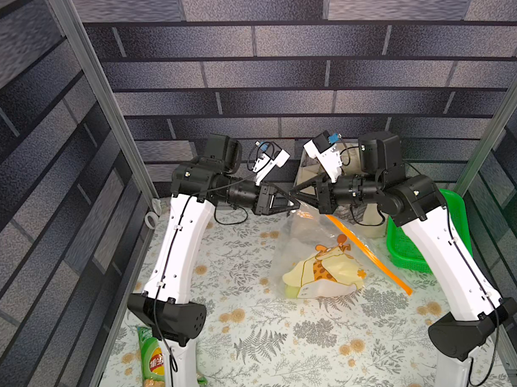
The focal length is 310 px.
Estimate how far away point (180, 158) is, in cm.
109.5
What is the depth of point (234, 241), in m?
1.135
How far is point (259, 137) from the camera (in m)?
1.040
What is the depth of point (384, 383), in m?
0.821
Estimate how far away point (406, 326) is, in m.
0.921
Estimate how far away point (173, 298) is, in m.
0.488
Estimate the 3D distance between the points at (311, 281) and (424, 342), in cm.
37.2
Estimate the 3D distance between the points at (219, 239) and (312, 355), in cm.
53.3
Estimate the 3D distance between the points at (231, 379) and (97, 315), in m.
0.433
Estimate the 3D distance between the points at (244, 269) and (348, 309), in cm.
36.9
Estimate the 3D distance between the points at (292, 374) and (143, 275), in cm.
59.4
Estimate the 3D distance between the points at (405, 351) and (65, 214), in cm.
97.1
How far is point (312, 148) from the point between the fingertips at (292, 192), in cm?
11.5
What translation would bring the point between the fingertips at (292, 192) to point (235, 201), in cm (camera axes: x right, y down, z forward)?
-11.5, 2.4, -4.0
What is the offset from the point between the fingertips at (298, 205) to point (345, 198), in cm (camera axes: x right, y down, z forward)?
8.7, -0.3, -9.0
